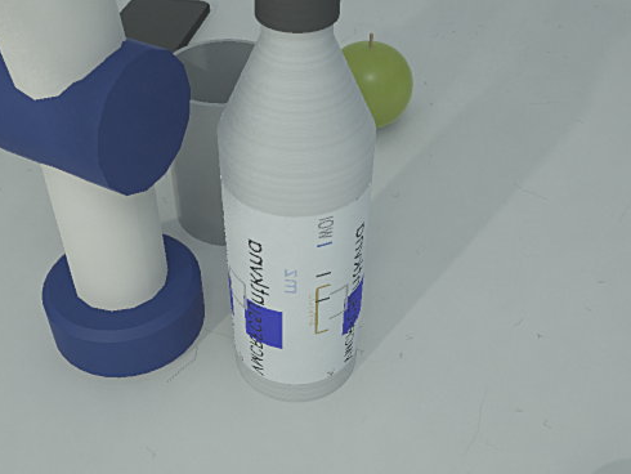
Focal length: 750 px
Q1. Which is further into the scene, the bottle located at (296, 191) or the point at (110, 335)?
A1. the point at (110, 335)

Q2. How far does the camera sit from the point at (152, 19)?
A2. 643 mm

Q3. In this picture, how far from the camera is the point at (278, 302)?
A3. 319 mm

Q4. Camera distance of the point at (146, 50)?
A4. 283 mm

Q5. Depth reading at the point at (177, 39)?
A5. 619 mm

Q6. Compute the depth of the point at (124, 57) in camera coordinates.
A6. 279 mm

